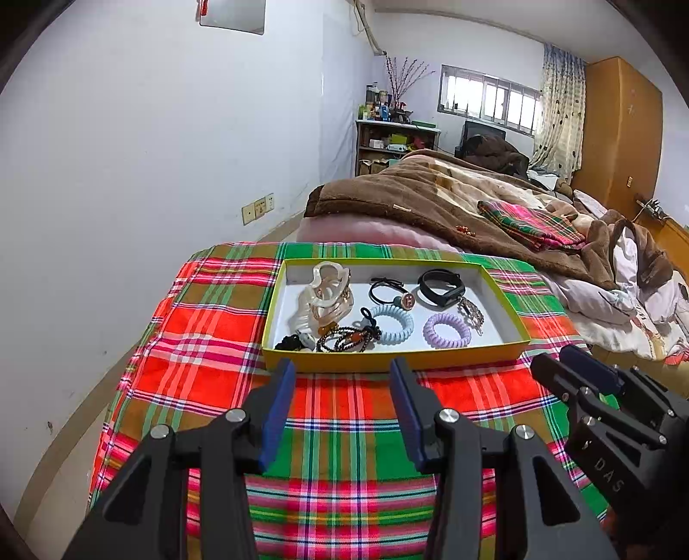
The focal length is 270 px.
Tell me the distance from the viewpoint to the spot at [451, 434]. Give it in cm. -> 6.7
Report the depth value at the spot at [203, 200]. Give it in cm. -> 90.2
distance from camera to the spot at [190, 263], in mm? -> 375
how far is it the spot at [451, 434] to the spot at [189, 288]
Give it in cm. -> 35.9
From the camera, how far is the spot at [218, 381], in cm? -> 22.0
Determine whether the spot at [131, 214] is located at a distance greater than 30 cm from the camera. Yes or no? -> yes
